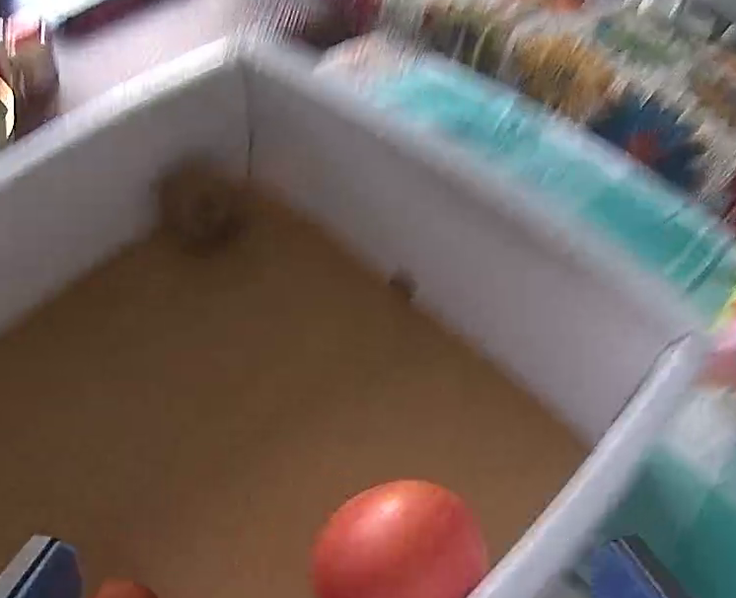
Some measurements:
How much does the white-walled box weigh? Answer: The photo can't show the box's weight, so I can't tell.
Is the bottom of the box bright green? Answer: No, it's brown.
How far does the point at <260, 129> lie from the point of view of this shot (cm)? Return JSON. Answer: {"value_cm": 34.9}
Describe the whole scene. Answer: A blurry view looks down into an open box with white sides and a brown bottom, with a shiny red rounded object near the lower edge and a smaller reddish one partly in view. A blurry brown patch sits by the far corner of the box. Outside it are teal and multicolored patterned surfaces, and the tips of a gripper show at the bottom corners.
